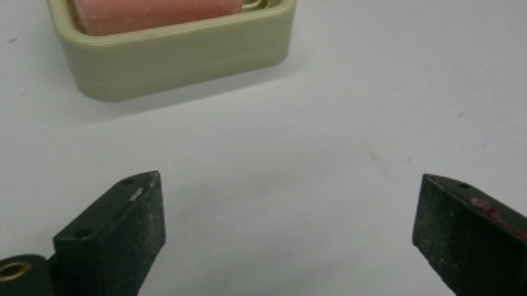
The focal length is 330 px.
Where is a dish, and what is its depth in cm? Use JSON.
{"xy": [180, 62], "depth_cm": 16.4}
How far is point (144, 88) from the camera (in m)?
0.17
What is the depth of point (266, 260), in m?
0.14
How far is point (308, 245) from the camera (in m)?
0.14
